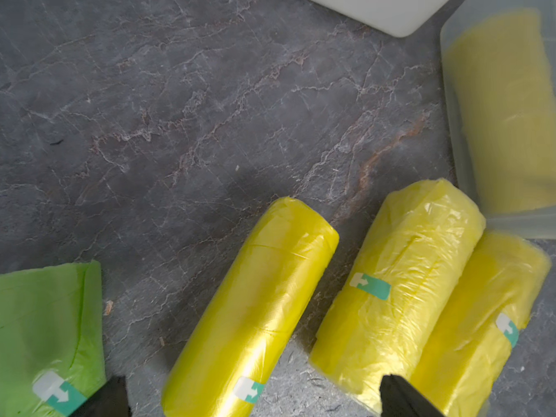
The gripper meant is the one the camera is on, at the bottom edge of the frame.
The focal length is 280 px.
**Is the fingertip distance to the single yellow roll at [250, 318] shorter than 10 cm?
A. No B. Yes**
B

